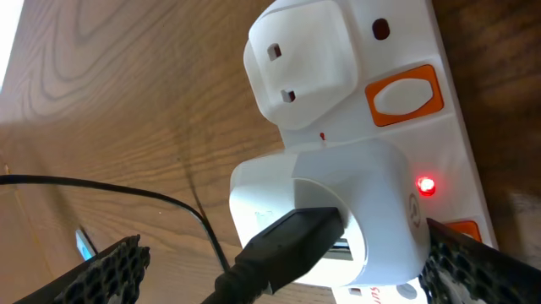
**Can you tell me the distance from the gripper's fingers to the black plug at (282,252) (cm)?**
about 3.8 cm

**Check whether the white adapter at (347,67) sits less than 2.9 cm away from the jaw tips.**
no

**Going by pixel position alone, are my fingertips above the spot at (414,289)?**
yes

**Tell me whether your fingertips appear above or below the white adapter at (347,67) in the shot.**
below

